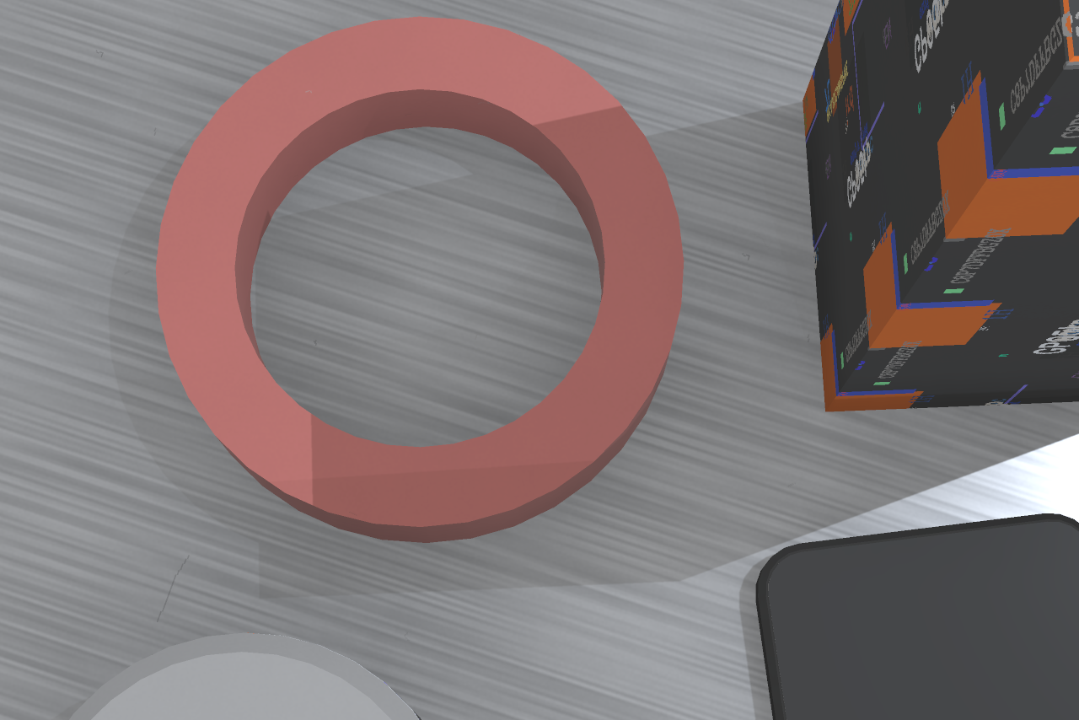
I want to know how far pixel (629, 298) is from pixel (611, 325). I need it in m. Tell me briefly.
Straight line: 0.007 m.

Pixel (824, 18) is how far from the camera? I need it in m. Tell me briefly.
Estimated at 0.468 m.

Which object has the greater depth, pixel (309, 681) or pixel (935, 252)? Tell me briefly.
Pixel (309, 681) is farther.

